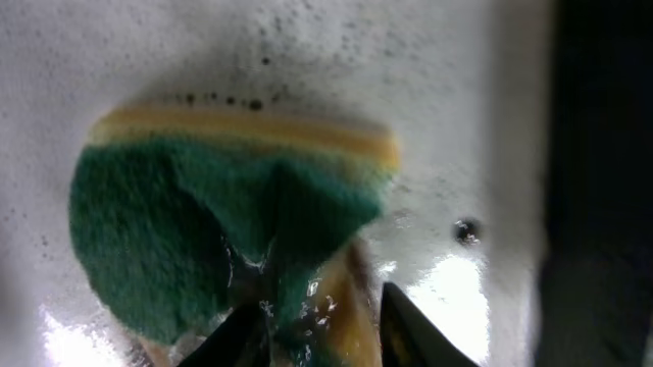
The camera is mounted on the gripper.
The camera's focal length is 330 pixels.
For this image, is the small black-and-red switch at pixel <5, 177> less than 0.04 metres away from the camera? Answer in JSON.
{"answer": null}
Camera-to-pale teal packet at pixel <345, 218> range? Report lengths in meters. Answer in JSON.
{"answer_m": null}
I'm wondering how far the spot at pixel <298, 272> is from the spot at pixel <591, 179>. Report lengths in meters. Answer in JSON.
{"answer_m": 0.091}
